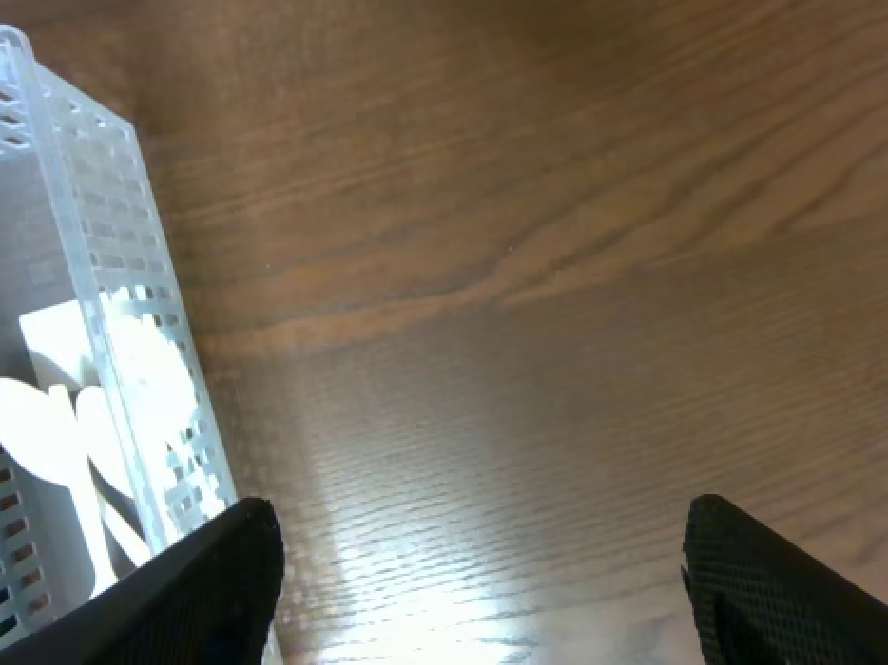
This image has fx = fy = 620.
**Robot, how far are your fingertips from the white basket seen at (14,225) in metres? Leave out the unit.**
0.335

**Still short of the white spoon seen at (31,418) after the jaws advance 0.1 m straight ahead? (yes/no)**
yes

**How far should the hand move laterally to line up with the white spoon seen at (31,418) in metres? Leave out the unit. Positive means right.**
-0.220

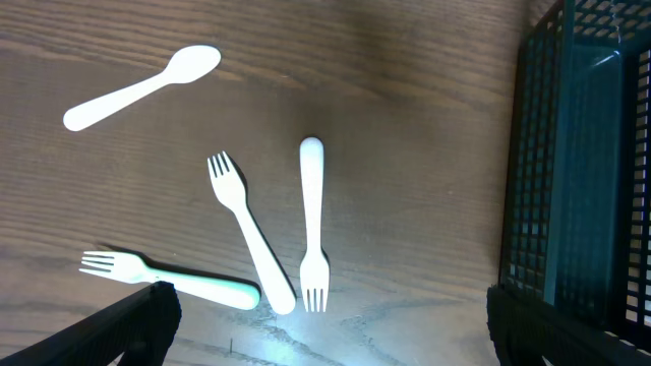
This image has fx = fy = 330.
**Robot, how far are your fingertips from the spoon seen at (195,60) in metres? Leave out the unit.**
0.298

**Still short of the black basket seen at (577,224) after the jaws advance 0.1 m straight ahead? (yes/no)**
yes

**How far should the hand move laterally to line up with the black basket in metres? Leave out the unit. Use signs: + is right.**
0.234

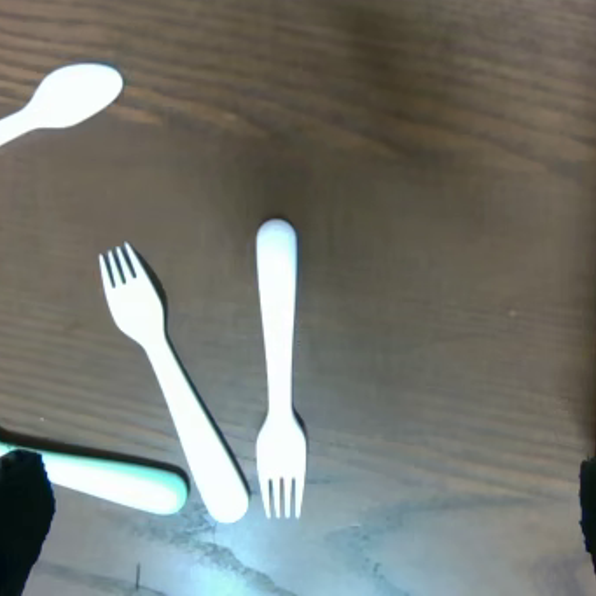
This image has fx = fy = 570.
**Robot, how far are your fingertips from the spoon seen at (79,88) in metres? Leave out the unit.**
0.299

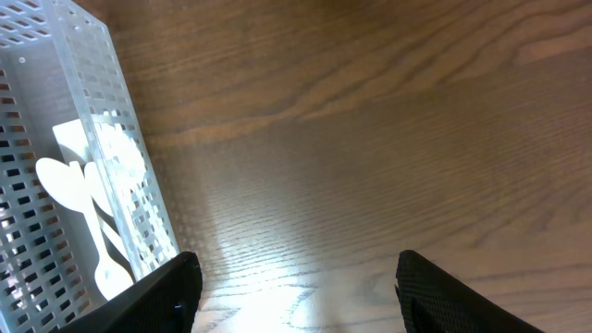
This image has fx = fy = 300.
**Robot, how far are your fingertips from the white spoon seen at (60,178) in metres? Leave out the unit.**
0.302

